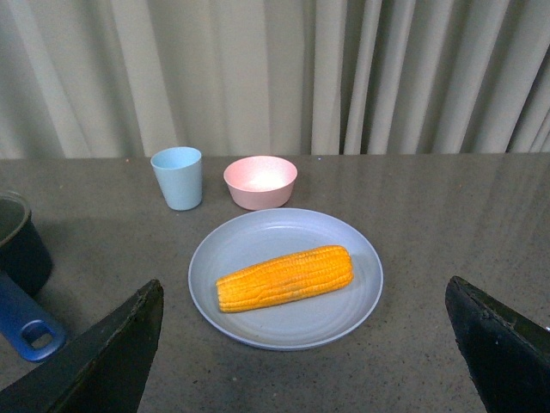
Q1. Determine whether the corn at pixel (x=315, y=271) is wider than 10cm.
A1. No.

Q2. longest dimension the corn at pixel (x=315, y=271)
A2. 14.9cm, roughly.

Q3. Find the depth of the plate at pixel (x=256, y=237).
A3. 47.7cm, roughly.

